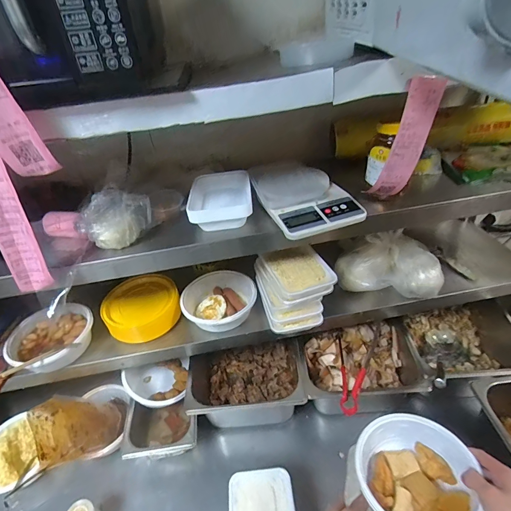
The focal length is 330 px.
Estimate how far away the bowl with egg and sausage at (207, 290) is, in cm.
77.0
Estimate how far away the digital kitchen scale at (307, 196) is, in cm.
63.3
